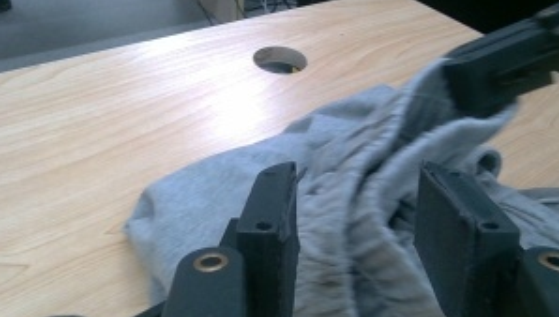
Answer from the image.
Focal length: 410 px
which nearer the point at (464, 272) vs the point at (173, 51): the point at (464, 272)
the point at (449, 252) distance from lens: 7.9 cm
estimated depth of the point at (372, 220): 12.9 cm
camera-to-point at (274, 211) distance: 7.9 cm
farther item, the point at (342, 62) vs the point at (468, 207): the point at (342, 62)
